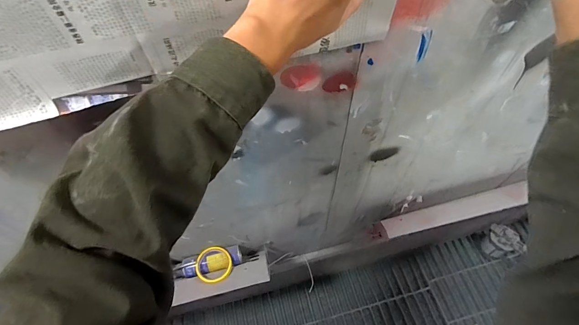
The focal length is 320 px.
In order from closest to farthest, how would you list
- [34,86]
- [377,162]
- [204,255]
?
1. [34,86]
2. [377,162]
3. [204,255]

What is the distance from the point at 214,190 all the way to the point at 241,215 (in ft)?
0.513

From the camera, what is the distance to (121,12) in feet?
0.964

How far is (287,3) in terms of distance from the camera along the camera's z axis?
10.81 inches

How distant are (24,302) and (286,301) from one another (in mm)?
1397

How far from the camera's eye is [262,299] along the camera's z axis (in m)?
1.477

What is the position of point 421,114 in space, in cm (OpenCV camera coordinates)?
(23.0, -8.5, 56.4)

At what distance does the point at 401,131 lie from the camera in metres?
0.600

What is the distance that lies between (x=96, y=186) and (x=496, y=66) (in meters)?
0.567

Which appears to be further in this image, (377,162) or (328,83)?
(377,162)

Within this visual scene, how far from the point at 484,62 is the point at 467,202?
1.784ft

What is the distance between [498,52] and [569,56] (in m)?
0.312

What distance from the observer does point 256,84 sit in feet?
0.892

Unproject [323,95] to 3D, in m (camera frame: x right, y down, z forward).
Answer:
(0.049, -0.097, 0.463)

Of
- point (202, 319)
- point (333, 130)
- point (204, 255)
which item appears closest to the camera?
point (333, 130)

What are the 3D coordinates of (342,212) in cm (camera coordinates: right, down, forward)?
(14.6, 13.8, 88.5)

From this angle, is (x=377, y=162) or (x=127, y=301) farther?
(x=377, y=162)

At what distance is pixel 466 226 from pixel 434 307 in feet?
1.328

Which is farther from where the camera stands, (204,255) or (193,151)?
(204,255)

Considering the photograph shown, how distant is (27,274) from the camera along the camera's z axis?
8.15 inches

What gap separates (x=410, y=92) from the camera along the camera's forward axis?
503mm

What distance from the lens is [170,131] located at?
0.243 metres

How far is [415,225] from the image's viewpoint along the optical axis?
868 mm
